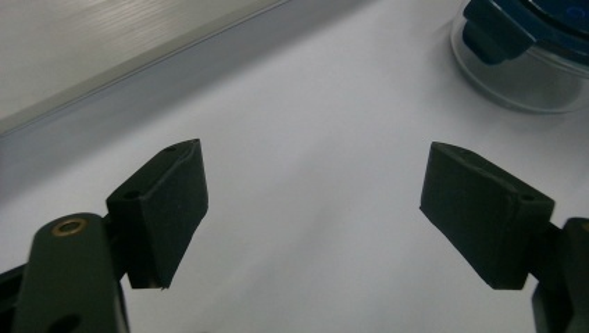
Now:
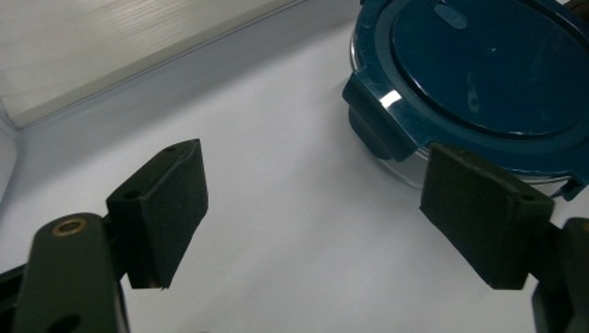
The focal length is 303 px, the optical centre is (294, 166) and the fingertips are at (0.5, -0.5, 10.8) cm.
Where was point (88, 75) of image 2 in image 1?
[62, 84]
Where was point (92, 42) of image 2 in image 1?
[66, 49]
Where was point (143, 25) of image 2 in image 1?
[121, 31]
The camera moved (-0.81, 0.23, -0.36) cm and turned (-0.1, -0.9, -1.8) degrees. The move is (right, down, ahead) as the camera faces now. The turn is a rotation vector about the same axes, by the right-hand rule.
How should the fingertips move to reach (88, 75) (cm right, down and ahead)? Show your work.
Same point in image 1: (62, 84)
Lens distortion: small
With the camera's turn undone = (62, 84) rotated by (0.1, 0.9, 1.8) degrees = (72, 77)
Parallax in x = 72 - 88 = -16 px
Pixels from centre = 72 - 294 = -222 px
Depth = (focal length * move right - pixels from centre * move ahead) / parallax = (303 * (-0.81) - (-222) * (-0.36)) / (-16) = (-245.43 - 79.92) / (-16) = -325.35 / (-16) = 20.3 cm
Right of the camera: about -14.0 cm
Down from the camera: about -6.2 cm
From the fingertips = (right, down, depth) - fingertips = (-14.0, -6.2, 20.3) - (0.5, -0.5, 10.8) = (-14.5, -5.7, 9.5) cm
Between the fingers? no
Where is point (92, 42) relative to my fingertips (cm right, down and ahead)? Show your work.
Same point in image 1: (66, 49)
Lens distortion: small
With the camera's turn undone = (66, 49) rotated by (0.1, 0.9, 1.8) degrees = (77, 43)
Parallax in x = 77 - 92 = -15 px
Pixels from centre = 77 - 294 = -217 px
Depth = (focal length * move right - pixels from centre * move ahead) / parallax = (303 * (-0.81) - (-217) * (-0.36)) / (-15) = (-245.43 - 78.12) / (-15) = -323.55 / (-15) = 21.6 cm
Right of the camera: about -14.7 cm
Down from the camera: about -9.0 cm
From the fingertips = (right, down, depth) - fingertips = (-14.7, -9.0, 21.6) - (0.5, -0.5, 10.8) = (-15.2, -8.5, 10.8) cm
Between the fingers? no
